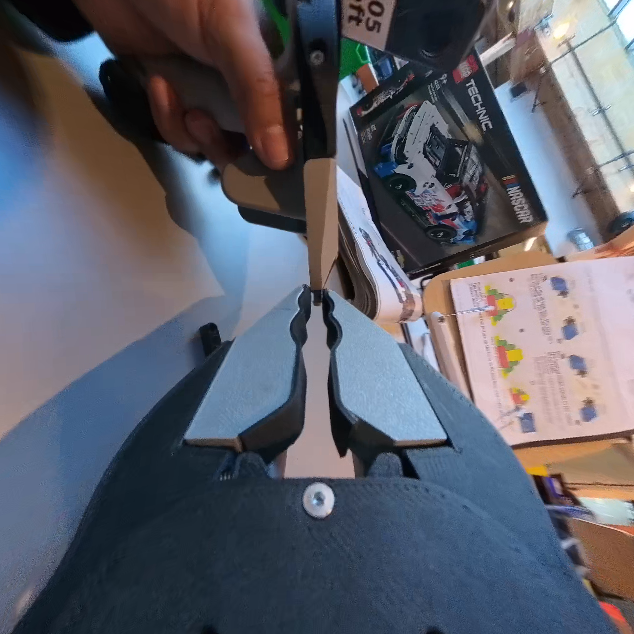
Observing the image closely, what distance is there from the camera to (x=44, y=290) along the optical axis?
0.356 feet

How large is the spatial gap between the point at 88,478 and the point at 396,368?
4.92 inches

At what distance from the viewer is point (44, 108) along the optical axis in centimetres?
12.7

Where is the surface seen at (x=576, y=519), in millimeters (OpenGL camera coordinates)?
(1307, -1018, -1338)

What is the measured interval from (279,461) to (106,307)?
0.448ft

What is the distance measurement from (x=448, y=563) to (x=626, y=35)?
329.80 inches

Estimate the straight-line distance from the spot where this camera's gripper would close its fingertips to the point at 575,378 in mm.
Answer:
519

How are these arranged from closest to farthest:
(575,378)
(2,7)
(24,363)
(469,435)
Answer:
(469,435) → (24,363) → (2,7) → (575,378)

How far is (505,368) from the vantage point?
1.444 feet

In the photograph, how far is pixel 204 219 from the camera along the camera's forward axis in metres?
0.188

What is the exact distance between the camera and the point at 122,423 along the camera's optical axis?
117mm

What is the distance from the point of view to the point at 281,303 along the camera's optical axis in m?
0.120

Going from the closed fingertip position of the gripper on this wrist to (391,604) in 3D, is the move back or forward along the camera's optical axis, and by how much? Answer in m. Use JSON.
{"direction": "back", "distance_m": 0.114}

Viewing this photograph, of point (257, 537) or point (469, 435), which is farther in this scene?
point (469, 435)

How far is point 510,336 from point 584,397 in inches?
5.84

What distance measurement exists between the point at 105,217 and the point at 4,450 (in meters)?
0.106

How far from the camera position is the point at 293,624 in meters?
0.037

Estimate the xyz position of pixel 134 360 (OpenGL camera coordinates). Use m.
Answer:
(-0.088, -0.021, -0.128)

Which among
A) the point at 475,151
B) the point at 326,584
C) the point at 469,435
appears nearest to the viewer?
the point at 326,584

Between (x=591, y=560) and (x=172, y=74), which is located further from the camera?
(x=591, y=560)

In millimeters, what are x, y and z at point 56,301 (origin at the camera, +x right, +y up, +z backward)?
(-108, 6, -111)

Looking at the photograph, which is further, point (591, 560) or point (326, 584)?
point (591, 560)

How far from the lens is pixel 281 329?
10.2 cm

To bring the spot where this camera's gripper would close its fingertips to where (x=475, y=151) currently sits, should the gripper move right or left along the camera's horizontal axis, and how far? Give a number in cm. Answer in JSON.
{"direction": "right", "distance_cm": 29.9}

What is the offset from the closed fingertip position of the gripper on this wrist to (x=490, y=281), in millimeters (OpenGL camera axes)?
(297, 46, -301)

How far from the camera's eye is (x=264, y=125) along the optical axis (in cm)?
12.1

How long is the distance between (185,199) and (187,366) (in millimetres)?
112
